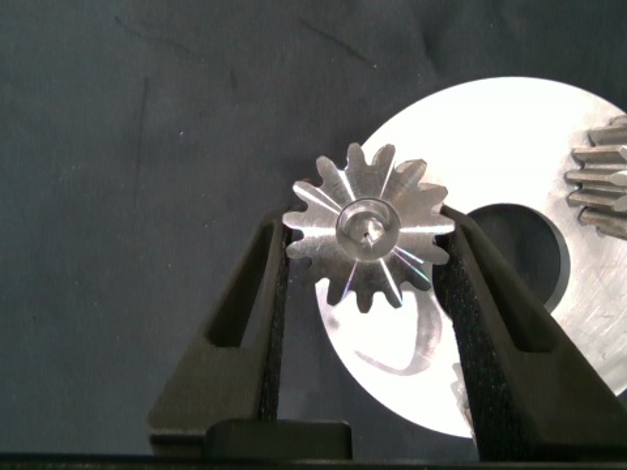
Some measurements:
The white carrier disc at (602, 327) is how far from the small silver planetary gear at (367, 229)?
Roughly 0.110 m.
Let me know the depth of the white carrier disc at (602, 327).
Roughly 0.152 m.
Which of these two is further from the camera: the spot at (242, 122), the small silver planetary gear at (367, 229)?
The spot at (242, 122).
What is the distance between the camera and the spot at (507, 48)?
Roughly 0.146 m.
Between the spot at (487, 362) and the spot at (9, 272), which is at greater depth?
The spot at (9, 272).
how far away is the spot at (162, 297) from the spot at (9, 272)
Roughly 0.063 m.
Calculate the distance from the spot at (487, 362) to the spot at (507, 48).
Roughly 0.116 m.
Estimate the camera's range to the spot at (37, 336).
Roughly 0.178 m.
